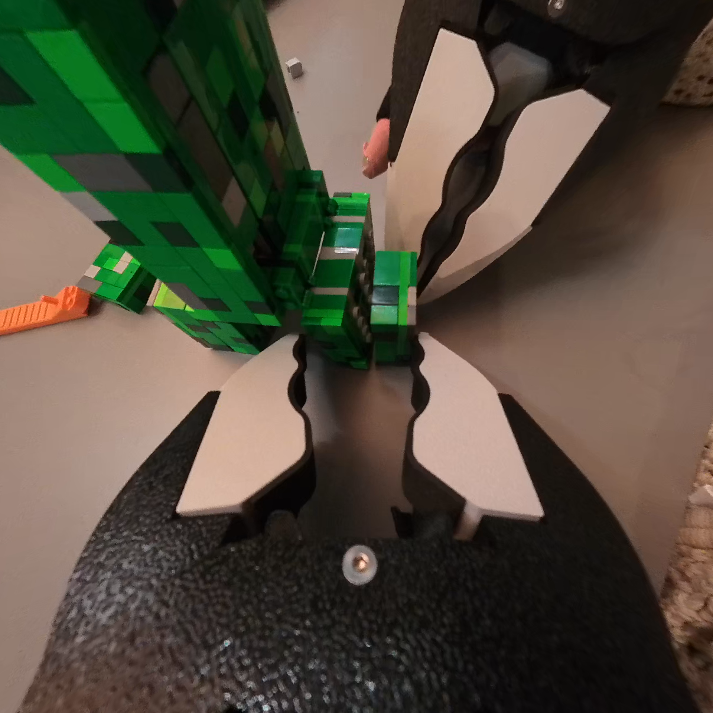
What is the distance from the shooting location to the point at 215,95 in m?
0.064

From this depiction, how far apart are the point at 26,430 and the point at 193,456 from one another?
0.554ft

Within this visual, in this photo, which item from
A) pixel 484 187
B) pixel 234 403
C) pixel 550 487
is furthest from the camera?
pixel 484 187

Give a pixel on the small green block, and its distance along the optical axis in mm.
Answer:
[393, 305], 110 mm

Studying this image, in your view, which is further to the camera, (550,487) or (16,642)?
(16,642)

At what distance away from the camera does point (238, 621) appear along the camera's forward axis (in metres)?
0.043

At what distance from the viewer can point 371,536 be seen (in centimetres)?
12.8

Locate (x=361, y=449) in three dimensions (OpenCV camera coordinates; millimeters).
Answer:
(3, 44, 140)

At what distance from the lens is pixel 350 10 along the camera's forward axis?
271 mm

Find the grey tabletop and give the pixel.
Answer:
(116,405)

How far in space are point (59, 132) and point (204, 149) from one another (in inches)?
0.88

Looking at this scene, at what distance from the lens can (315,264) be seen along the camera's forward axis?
11.8cm

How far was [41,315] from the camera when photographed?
0.182 metres

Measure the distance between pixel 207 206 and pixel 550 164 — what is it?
120 millimetres

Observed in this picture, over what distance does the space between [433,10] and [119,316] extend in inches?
8.28

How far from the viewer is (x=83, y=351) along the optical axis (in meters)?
0.177

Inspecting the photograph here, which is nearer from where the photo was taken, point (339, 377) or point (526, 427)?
point (526, 427)

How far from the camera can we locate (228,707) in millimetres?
36

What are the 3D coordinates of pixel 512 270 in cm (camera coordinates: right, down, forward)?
(8.5, -4.7, 16.3)
